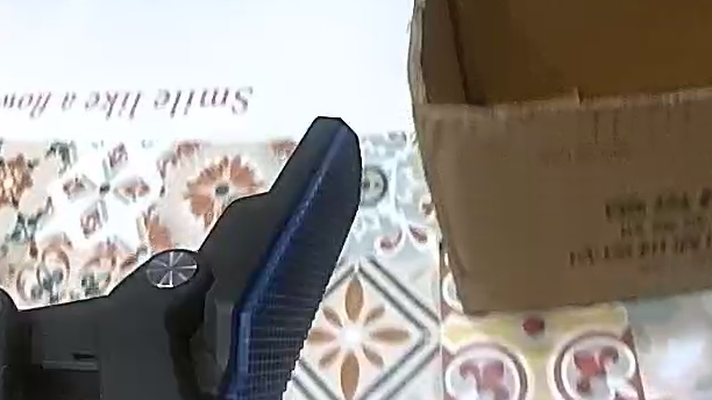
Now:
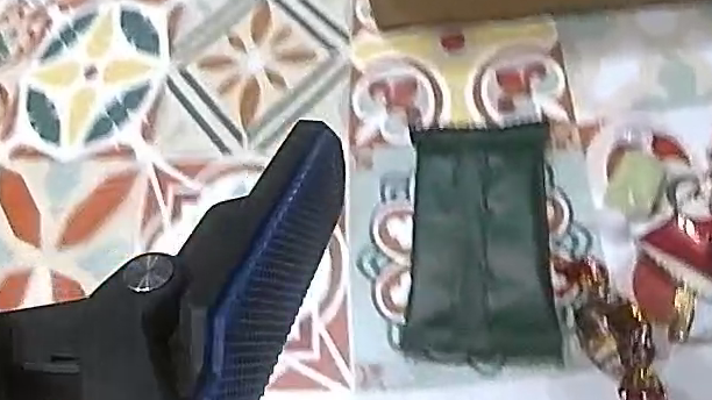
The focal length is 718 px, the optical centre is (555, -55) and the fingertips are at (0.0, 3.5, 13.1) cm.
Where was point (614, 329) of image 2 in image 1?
out of view
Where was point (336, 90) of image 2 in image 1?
[430, 369]
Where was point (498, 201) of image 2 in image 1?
out of view
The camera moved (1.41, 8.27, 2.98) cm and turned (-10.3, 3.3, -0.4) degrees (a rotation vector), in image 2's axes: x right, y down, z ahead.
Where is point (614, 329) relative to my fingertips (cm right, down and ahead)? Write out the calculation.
Same point in image 1: out of view, so can't triangulate
Depth by eye: about 21.2 cm
Right of the camera: about 1.9 cm
Down from the camera: about 12.7 cm
From the fingertips = (right, down, depth) - fingertips = (1.9, 12.7, 21.2) - (0.0, 3.5, 13.1) = (1.9, 9.2, 8.1) cm
Is that point where the fingertips would close? no
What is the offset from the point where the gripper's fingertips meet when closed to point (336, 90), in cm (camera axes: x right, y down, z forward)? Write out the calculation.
Same point in image 1: (430, 369)
Lens distortion: too large to triangulate
Depth by eye: about 28.7 cm
Right of the camera: about -9.2 cm
Down from the camera: about 6.1 cm
From the fingertips = (right, down, depth) - fingertips = (-9.2, 6.1, 28.7) - (0.0, 3.5, 13.1) = (-9.2, 2.6, 15.6) cm
Is that point where the fingertips would close? no
